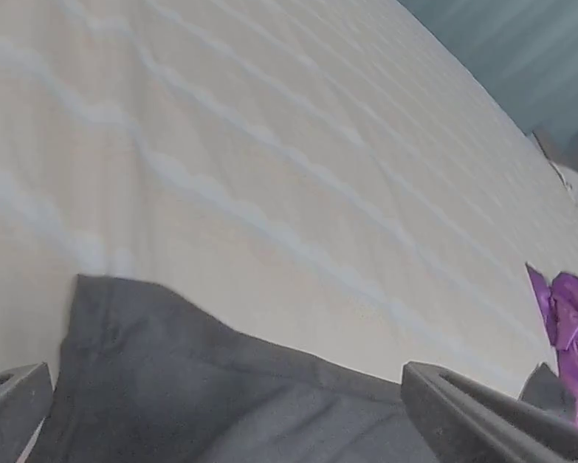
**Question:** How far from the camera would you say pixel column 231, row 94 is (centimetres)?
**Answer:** Depth: 28.4 cm.

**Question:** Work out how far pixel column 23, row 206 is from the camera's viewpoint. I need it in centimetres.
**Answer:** About 14.8 cm.

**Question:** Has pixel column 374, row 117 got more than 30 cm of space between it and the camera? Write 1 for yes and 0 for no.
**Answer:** 1

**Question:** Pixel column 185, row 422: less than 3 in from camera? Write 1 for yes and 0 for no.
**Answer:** 0

